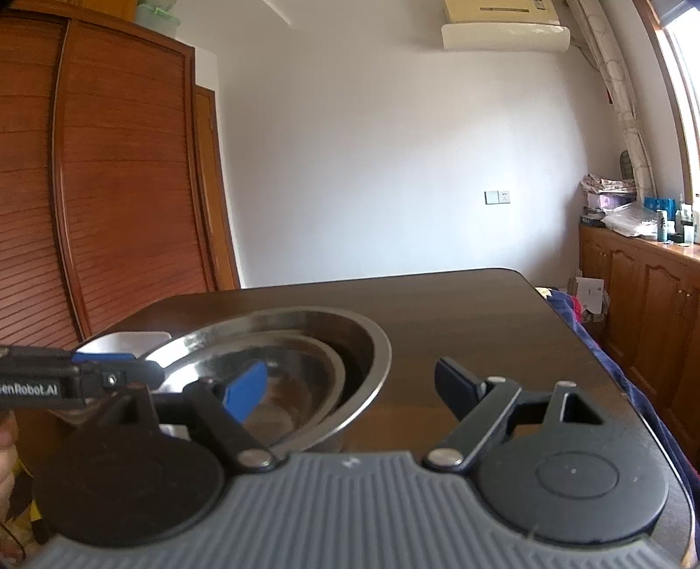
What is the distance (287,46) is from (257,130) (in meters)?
0.724

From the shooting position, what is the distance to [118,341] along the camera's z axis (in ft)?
1.000

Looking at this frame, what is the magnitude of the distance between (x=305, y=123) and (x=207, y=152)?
2.496 feet

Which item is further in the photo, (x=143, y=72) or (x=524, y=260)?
(x=524, y=260)

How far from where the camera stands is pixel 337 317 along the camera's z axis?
0.607 feet

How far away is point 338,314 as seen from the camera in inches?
7.26

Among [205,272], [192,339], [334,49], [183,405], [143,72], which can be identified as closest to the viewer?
[183,405]

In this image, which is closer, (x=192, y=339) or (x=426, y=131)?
(x=192, y=339)

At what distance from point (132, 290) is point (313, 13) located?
2281mm

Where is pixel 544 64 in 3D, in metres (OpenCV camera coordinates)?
(1.292, -1.508, 1.506)

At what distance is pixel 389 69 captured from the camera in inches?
71.63

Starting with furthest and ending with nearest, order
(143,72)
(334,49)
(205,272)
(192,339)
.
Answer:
(334,49) → (205,272) → (143,72) → (192,339)

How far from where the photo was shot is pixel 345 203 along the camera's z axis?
216.0cm

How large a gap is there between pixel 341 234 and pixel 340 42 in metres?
1.449

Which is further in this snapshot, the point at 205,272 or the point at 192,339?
the point at 205,272

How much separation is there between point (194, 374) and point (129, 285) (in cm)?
103.0

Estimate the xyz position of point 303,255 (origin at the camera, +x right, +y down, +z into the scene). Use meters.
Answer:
(-0.369, -0.229, 2.343)

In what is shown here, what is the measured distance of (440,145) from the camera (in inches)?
74.47

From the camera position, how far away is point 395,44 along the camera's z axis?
68.92 inches

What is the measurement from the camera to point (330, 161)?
210.3cm

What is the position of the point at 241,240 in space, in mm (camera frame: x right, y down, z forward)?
(-890, -367, 2446)

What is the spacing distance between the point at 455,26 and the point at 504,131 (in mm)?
755

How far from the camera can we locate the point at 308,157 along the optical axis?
2.132 metres
